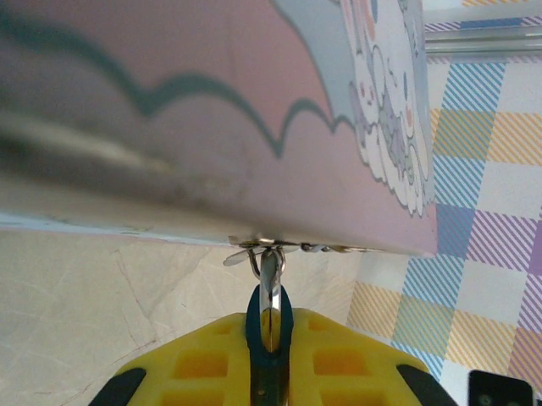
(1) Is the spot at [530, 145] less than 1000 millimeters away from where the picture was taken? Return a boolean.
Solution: true
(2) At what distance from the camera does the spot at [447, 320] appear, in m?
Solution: 0.575
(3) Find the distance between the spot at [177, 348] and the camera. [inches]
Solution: 2.7
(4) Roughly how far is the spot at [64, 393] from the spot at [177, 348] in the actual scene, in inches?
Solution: 3.7
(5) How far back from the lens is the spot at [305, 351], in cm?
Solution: 6.8
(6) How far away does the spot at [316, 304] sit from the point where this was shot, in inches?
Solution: 15.9
